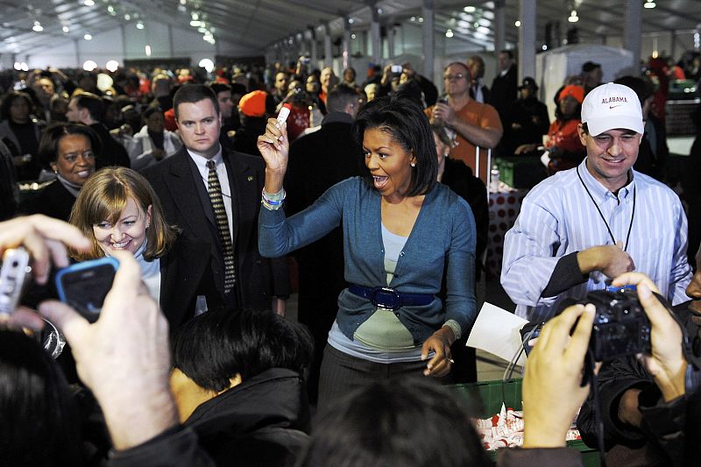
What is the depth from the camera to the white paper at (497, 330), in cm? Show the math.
Opposite edges: (468, 336), (524, 358)
True size across the line of sight ≈ 17.4 cm
Apparent size = √((524 - 468)² + (358 - 336)²) = 60 px
Focal length ≈ 730 px
Depth = focal length · true size / apparent size = 730 · 17.4 / 60 = 211.7 cm
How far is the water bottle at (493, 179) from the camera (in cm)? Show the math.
Opposite edges: (496, 165), (493, 192)
True size across the line of sight ≈ 21.3 cm
Apparent size = √((496 - 493)² + (192 - 165)²) = 27 px
Depth = focal length · true size / apparent size = 730 · 21.3 / 27 = 575.9 cm
